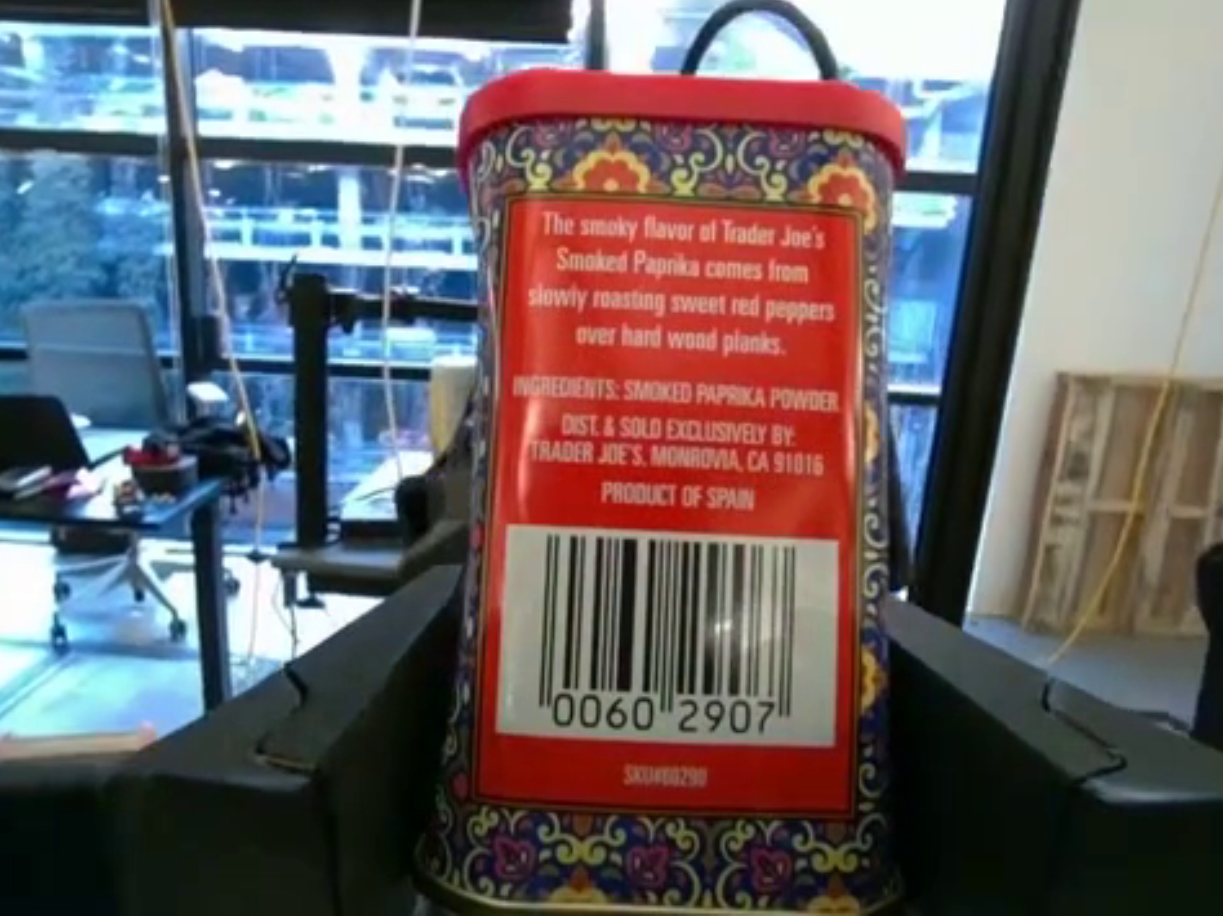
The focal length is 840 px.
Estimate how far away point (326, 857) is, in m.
0.06
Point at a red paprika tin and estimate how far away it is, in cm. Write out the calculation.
Position in the image: (666, 478)
Edges: (474, 489), (884, 495)
Span in the image = √((884 − 474)² + (495 − 489)²) = 410 px
Physical span ≈ 3.9 cm
Depth = focal length × physical span / span in the image = 840 × 3.9 / 410 = 8.0 cm
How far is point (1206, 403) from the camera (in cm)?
316.3
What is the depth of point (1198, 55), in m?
2.81
